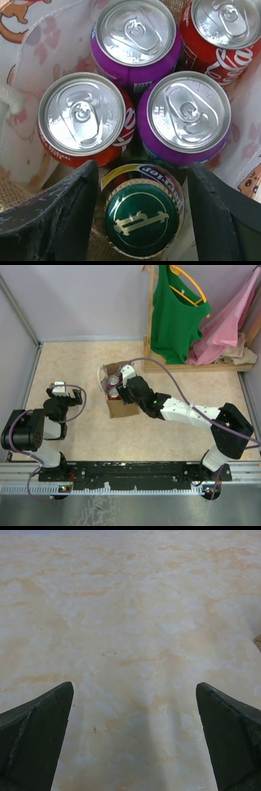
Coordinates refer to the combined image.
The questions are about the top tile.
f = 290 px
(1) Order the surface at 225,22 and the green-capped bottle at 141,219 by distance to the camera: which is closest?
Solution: the green-capped bottle at 141,219
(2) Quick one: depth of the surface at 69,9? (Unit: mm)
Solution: about 191mm
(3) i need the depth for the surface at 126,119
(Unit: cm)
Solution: about 18.1cm
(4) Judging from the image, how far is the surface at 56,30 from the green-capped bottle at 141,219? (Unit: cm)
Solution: about 13.8cm
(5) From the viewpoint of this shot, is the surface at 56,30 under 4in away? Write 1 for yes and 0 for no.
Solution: 0
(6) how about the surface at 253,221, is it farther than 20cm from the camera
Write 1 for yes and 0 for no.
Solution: 0
